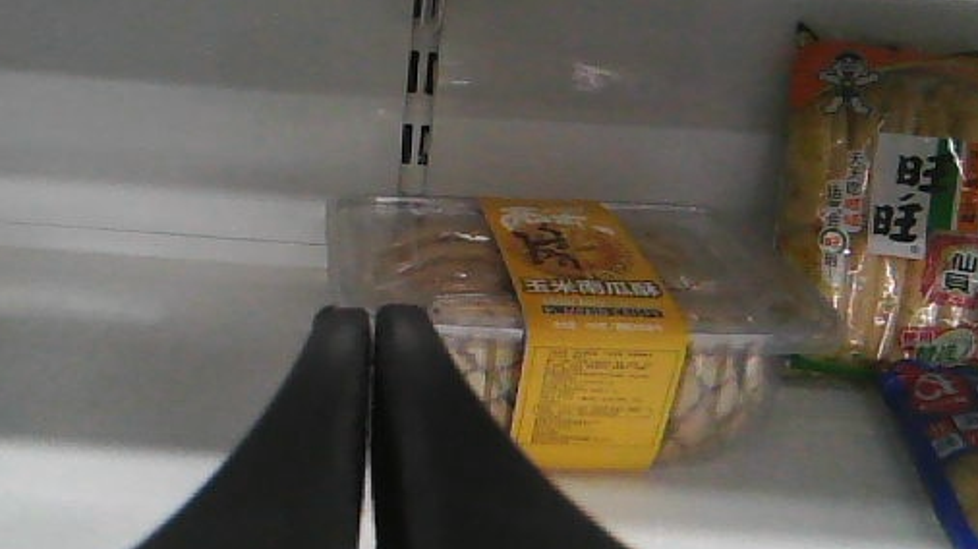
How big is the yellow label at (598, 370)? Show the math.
True size: about 14.4 cm
Opposite edges: (575, 201), (611, 466)
Size in the image = sqrt((611 - 575)^2 + (466 - 201)^2) = 267 px
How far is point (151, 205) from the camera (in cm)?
64.1
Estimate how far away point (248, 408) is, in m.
0.494
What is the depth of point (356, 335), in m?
0.106
